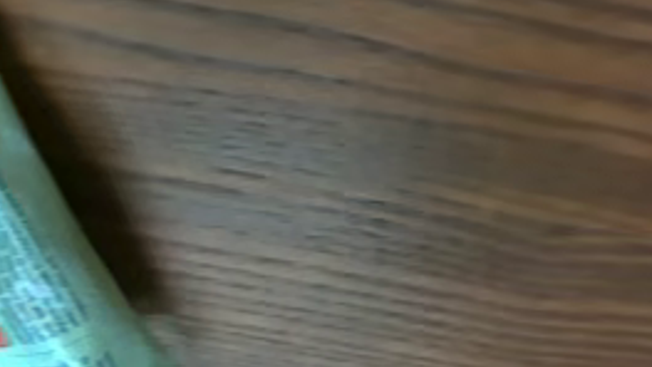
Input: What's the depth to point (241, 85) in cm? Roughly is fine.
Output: 15 centimeters
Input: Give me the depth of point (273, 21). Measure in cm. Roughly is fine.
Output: 15 centimeters
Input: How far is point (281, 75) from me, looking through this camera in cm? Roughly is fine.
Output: 15 centimeters
